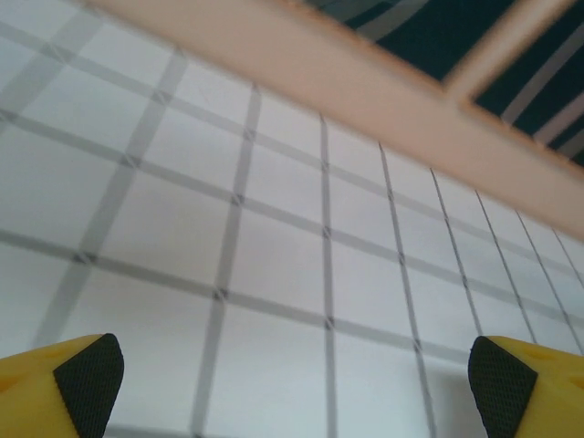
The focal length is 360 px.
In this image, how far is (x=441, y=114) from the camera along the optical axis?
502mm

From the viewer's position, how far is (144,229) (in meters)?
0.285

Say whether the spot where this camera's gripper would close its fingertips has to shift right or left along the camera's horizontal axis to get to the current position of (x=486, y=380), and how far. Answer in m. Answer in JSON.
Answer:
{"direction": "right", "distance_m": 0.046}

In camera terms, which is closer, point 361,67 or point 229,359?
point 229,359

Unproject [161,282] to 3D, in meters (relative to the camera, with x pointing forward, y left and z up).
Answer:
(0.267, 0.095, -0.045)

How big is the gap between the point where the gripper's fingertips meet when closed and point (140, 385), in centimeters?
17.5

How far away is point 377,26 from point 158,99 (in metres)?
0.263

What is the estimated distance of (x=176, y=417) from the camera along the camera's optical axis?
22.3cm

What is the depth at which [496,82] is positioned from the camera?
1.525 feet

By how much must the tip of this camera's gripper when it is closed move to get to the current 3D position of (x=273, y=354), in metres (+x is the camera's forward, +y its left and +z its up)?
(0.182, 0.014, -0.068)

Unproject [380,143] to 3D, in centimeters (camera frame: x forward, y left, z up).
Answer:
(54.0, -13.4, 11.6)

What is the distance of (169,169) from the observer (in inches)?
13.00

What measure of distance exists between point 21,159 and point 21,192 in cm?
3.1

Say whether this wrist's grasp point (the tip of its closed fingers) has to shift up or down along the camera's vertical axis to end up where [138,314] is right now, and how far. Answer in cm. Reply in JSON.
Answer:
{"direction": "down", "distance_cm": 3.0}

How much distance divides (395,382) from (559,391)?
0.277 meters

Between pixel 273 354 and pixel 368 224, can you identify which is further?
pixel 368 224

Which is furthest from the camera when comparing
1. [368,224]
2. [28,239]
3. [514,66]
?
[514,66]

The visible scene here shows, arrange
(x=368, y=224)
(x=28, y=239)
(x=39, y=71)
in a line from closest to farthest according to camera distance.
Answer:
1. (x=28, y=239)
2. (x=39, y=71)
3. (x=368, y=224)

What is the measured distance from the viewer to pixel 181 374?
239 millimetres

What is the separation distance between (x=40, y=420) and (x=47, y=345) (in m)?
0.184

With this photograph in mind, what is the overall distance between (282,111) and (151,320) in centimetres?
31.5

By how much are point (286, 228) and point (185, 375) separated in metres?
0.165

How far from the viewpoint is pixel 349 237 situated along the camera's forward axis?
392mm

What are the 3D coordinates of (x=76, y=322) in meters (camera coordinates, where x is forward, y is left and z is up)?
(0.227, 0.136, -0.064)

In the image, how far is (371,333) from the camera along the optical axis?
0.333 meters

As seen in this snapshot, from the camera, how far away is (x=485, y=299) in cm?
44.6

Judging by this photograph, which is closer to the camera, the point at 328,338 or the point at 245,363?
the point at 245,363
